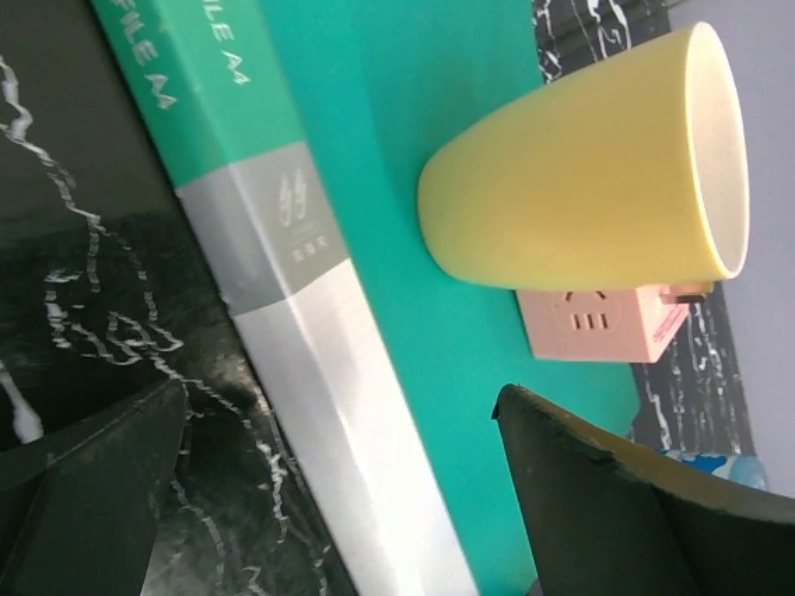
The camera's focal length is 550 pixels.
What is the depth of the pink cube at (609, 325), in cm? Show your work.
Real span ~ 7.3 cm
Opposite edges: (527, 329), (682, 323)
Span in the image = sqrt((682 - 527)**2 + (329 - 323)**2) = 155 px
Distance = focal length * real span / span in the image = 550 * 7.3 / 155 = 25.9 cm
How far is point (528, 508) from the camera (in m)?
0.129
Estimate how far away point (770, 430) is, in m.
0.583
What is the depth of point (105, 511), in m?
0.102
